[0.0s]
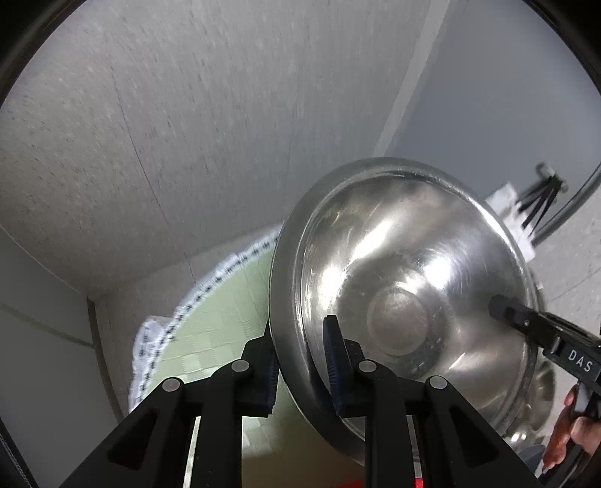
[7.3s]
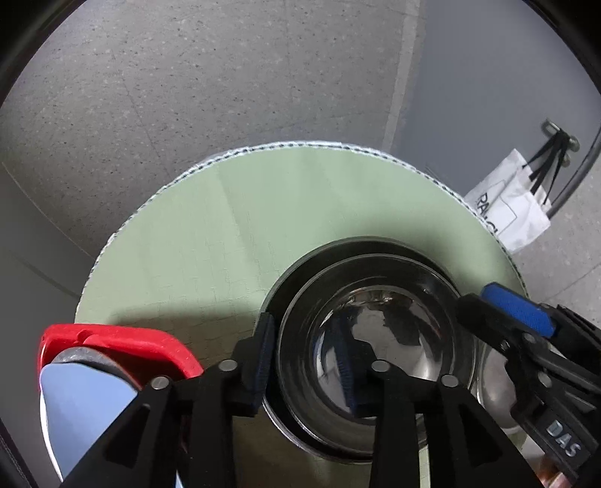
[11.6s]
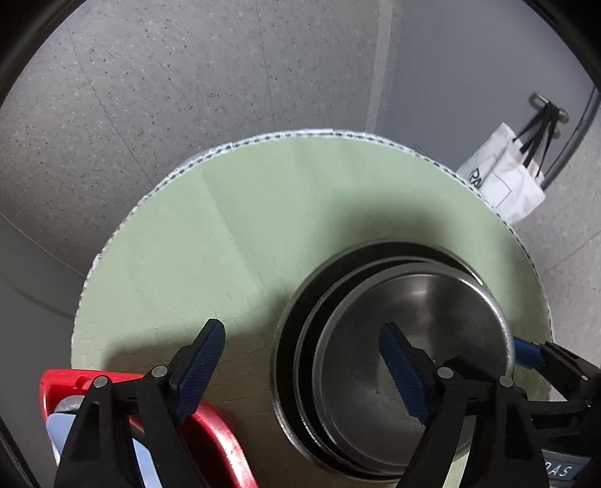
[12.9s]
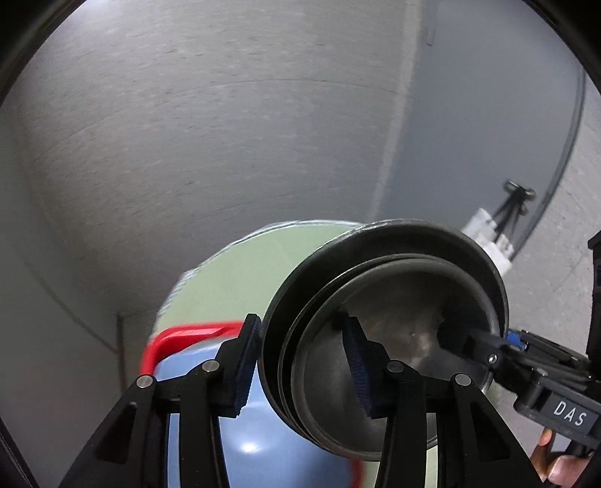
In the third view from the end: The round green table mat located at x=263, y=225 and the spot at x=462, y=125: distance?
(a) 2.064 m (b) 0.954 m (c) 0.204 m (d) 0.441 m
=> b
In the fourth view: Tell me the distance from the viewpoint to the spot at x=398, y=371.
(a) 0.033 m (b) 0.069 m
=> b
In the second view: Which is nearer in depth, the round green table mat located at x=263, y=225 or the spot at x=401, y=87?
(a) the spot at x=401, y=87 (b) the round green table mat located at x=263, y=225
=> b
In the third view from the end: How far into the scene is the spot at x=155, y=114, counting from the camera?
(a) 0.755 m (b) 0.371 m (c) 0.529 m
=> c
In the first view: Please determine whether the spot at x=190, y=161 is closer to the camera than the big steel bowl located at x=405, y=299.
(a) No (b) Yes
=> a
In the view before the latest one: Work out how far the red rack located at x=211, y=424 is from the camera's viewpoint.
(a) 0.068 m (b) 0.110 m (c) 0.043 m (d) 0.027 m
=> b
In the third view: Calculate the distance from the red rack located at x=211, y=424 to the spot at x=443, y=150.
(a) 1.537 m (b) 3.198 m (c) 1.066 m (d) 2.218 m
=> c
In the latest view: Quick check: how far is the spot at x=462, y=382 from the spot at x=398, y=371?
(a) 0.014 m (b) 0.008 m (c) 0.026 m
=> c
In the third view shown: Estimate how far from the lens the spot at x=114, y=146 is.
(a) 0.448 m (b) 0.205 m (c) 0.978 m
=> a
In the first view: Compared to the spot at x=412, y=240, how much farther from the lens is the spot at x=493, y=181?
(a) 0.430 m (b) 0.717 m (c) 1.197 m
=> a
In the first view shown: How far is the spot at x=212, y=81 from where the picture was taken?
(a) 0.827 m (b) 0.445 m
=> b
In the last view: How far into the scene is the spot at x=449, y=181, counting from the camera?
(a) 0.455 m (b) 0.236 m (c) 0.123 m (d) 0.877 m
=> d
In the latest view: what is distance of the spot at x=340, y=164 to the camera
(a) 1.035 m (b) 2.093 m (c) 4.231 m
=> a
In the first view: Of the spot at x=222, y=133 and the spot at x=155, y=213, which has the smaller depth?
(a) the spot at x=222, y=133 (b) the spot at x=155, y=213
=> a
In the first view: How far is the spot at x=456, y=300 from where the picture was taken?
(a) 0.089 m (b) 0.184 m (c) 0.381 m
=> b
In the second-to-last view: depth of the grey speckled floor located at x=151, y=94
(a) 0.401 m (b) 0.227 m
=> a
